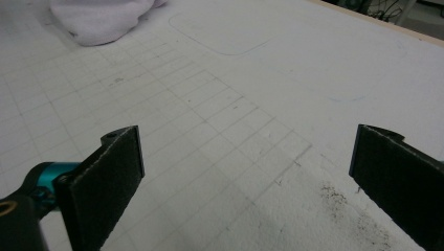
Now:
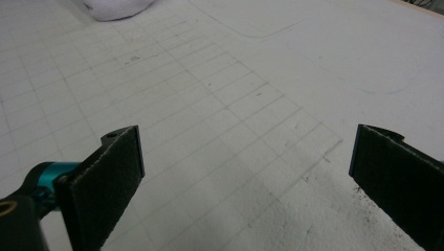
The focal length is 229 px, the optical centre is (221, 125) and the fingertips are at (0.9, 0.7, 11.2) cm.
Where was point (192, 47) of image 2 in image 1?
[172, 67]
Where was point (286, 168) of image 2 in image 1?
[260, 174]
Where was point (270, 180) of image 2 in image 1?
[246, 185]
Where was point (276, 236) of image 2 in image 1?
[252, 237]
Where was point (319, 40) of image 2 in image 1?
[291, 54]
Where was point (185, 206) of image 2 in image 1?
[168, 214]
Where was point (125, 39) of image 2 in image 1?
[109, 62]
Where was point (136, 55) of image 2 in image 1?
[120, 77]
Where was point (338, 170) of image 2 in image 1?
[308, 173]
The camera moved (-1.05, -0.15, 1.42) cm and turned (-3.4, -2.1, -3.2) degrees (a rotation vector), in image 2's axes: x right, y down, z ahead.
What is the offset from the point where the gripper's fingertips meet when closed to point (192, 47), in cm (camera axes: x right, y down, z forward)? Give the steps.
Same point in image 1: (172, 67)
Lens distortion: small
Corrected for the turn = (172, 67) rotated by (3.4, 2.1, 3.2) degrees = (184, 50)
Parallax in x = 184 - 192 = -8 px, too small to triangulate
Estimated depth ≈ 23.5 cm
Right of the camera = (x - centre x) · depth / focal length = (192 - 221) · 23.5 / 229 = -3.0 cm
Down from the camera = (y - centre y) · depth / focal length = (47 - 125) · 23.5 / 229 = -8.0 cm
From the fingertips = (right, down, depth) - fingertips = (-3.0, -8.0, 23.5) - (0.9, 0.7, 11.2) = (-3.9, -8.7, 12.3) cm
Between the fingers? no
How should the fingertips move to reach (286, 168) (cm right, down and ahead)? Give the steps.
Same point in image 1: (260, 174)
Lens distortion: small
Corrected for the turn = (260, 174) rotated by (3.4, 2.1, 3.2) degrees = (266, 163)
Parallax in x = 266 - 286 = -20 px
Pixels from centre = 266 - 221 = 45 px
Depth = (focal length · move right - pixels from centre · move ahead) / parallax = (229 · (-1.05) - 45 · 1.42) / (-20) = (-240.45 - 63.9) / (-20) = -304.35 / (-20) = 15.2 cm
Right of the camera = (x - centre x) · depth / focal length = (286 - 221) · 15.2 / 229 = 4.3 cm
Down from the camera = (y - centre y) · depth / focal length = (168 - 125) · 15.2 / 229 = 2.9 cm
From the fingertips = (right, down, depth) - fingertips = (4.3, 2.9, 15.2) - (0.9, 0.7, 11.2) = (3.4, 2.2, 4.0) cm
Between the fingers? no
